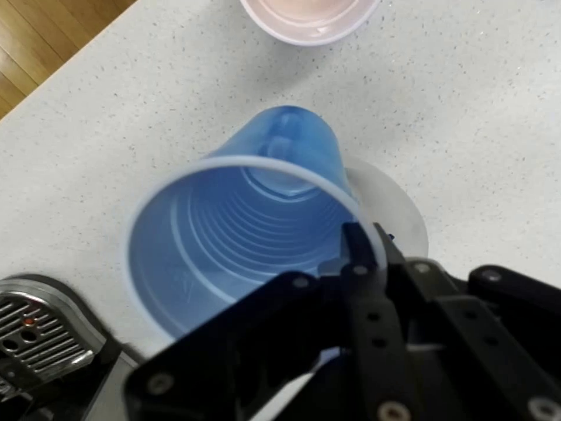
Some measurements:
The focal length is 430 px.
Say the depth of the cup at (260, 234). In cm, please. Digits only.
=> 22.2
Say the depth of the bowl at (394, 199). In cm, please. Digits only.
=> 46.2
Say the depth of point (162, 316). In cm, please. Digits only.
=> 16.6
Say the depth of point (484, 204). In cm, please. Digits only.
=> 46.7
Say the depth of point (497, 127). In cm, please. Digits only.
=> 42.4
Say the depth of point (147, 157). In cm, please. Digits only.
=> 44.9
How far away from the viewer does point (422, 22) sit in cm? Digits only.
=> 37.8
